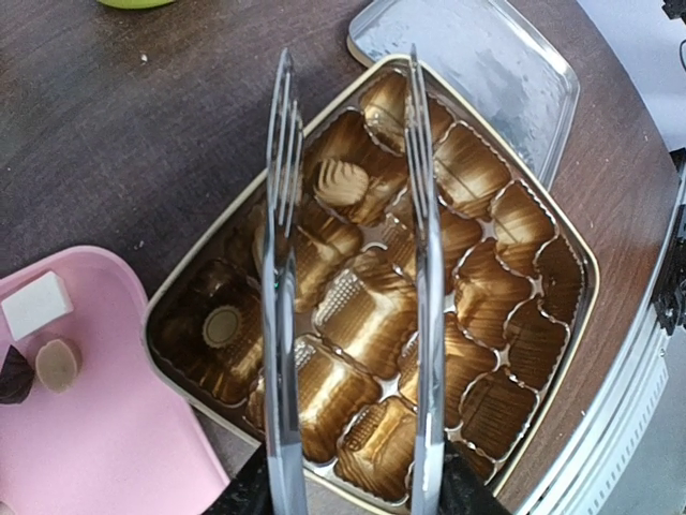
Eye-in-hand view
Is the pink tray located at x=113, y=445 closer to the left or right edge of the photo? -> left
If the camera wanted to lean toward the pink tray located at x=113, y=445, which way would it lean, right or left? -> left
